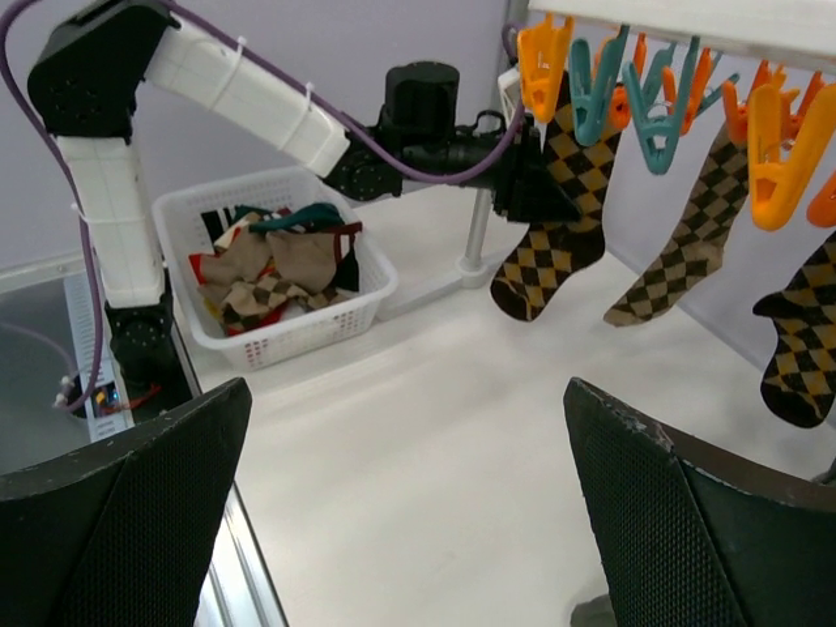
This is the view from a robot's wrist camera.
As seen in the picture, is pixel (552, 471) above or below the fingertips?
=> Below.
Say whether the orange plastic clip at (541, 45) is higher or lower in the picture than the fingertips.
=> Higher.
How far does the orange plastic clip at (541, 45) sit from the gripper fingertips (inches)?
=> Approx. 13.0 inches.
